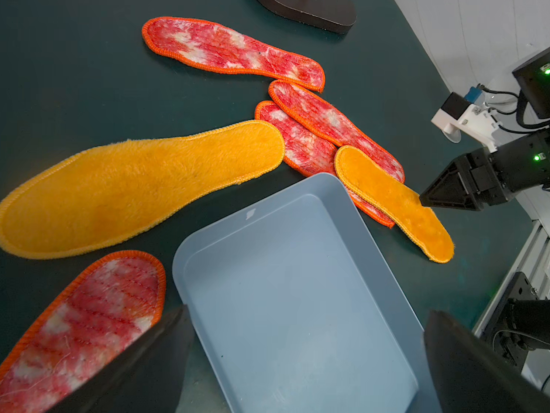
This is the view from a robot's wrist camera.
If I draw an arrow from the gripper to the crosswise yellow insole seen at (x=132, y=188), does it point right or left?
left

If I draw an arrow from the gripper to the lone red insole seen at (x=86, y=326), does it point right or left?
left

